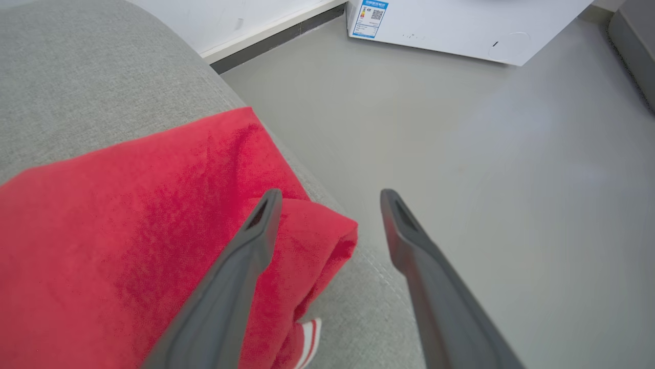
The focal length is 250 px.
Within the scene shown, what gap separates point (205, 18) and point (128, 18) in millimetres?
337

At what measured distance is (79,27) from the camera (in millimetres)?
203

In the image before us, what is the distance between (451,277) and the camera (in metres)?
0.067

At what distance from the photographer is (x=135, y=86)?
0.187 meters

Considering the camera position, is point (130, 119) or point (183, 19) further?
point (183, 19)

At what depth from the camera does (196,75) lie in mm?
216

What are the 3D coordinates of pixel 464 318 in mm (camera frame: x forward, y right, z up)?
(57, 32, -32)

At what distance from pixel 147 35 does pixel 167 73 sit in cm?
5.7

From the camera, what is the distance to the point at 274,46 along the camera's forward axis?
2.112 feet

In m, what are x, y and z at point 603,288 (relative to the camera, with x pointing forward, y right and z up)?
(0.493, 0.585, -0.226)

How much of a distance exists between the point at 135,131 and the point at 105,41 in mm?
106

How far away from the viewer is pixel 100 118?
16.7cm

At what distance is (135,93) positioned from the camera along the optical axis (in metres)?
0.184

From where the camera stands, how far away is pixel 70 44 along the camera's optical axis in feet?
0.625

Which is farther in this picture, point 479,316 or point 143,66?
point 143,66

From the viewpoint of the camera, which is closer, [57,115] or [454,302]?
[454,302]

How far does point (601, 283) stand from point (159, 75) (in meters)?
0.836
